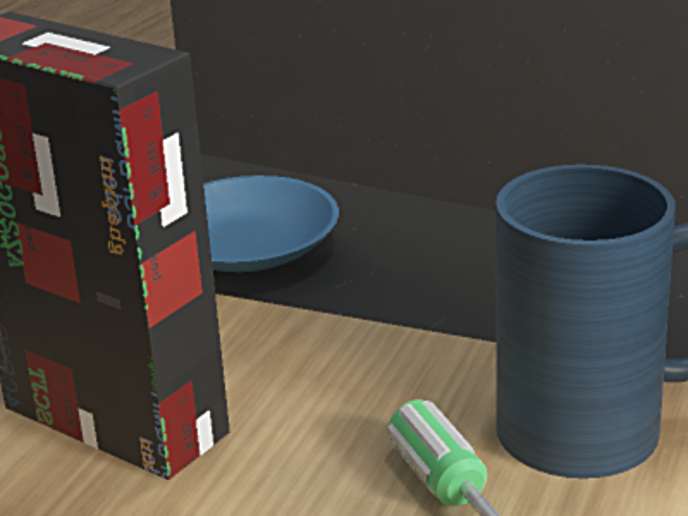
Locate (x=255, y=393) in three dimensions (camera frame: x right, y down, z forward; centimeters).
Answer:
(-3.9, 5.9, 63.1)

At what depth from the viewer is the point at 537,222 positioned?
1.900 feet

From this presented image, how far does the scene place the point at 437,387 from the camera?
62.7 centimetres

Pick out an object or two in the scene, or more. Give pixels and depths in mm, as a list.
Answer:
- mug (595, 315): 530 mm
- bowl (265, 221): 766 mm
- screwdriver (458, 477): 543 mm
- box (90, 234): 540 mm

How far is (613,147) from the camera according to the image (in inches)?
43.51

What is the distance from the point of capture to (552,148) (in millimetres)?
1132

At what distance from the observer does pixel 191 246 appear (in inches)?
21.72

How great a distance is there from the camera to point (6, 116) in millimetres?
539

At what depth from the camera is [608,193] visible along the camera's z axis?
573 millimetres

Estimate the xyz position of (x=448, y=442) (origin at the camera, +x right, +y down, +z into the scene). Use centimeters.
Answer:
(4.0, 7.2, 55.4)

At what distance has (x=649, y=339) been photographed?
545 millimetres
